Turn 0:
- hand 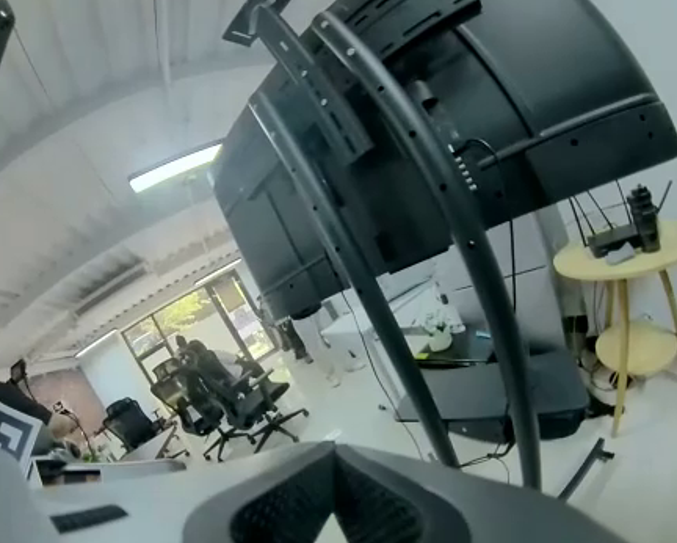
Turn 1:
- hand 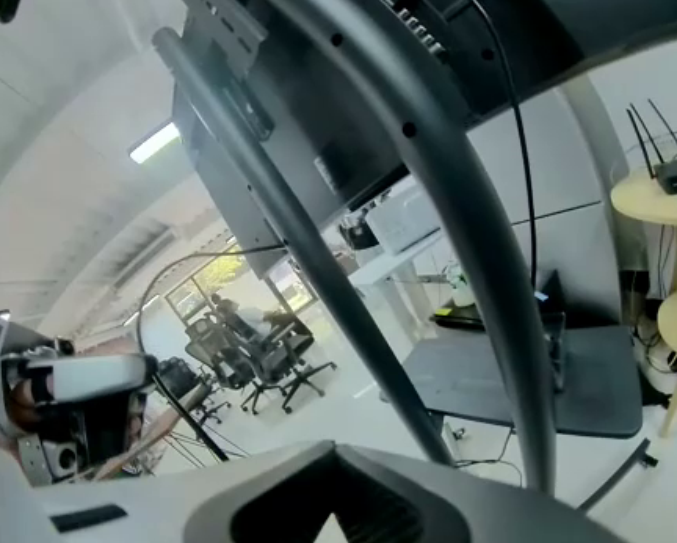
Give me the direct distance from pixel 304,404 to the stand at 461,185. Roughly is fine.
219 cm.

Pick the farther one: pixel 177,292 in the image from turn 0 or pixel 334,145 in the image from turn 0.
Pixel 177,292 in the image from turn 0.

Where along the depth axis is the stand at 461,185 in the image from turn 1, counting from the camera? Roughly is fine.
16 cm.

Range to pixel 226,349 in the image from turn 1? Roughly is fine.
224 cm.

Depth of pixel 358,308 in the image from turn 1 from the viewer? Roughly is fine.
33 cm.

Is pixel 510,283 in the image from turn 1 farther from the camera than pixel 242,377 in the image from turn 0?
Nope.

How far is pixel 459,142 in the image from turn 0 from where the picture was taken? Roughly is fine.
40 cm.

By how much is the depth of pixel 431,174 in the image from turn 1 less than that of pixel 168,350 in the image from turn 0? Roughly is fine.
405 cm.

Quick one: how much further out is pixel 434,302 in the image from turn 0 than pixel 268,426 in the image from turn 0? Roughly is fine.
47 cm.

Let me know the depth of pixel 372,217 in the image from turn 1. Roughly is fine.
118 cm.

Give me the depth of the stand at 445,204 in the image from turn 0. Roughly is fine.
34 cm.

